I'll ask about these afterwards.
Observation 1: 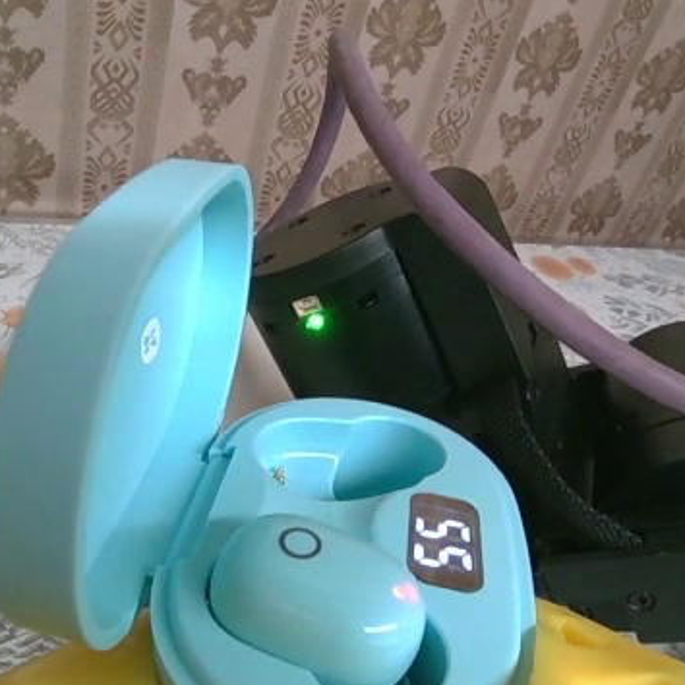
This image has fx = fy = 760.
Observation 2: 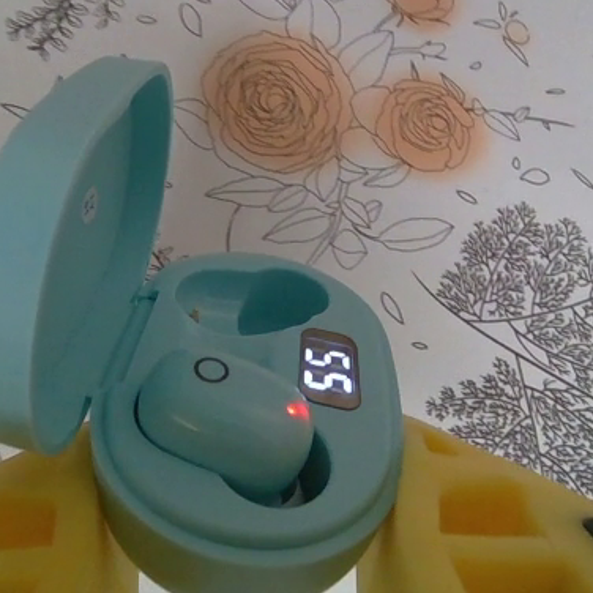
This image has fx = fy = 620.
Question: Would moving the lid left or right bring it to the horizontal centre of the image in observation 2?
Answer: right

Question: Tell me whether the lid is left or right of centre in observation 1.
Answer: left

